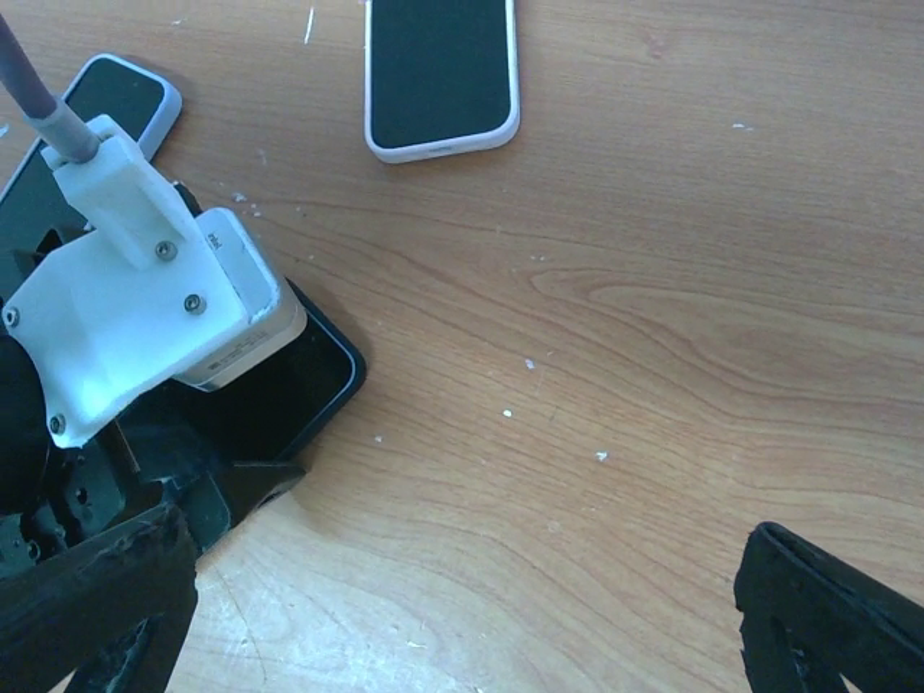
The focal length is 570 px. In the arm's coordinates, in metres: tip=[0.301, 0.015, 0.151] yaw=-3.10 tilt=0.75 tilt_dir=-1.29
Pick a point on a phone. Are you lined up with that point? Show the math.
Phone: at (441, 58)
Spot straight below the gripper: (550, 503)
Gap right in the image ≈ -0.042 m
Gap up in the image ≈ 0.208 m
Image right, in the arm's axes = (cos(yaw), sin(yaw)) = (cos(-3.10), sin(-3.10)) = (-0.999, -0.042)
Image up, in the arm's axes = (-sin(yaw), cos(yaw)) = (0.042, -0.999)
Move = gap right · image right + gap up · image up = -0.042 · (-0.999, -0.042) + 0.208 · (0.042, -0.999) = (0.051, -0.206) m
Goal = tip + move = (0.301, 0.015) + (0.051, -0.206) = (0.352, -0.191) m
Distance to move = √(0.051² + (-0.206)²) = 0.212 m
Lined up (within 0.02 m)? 0.212 ≥ 0.02, so no
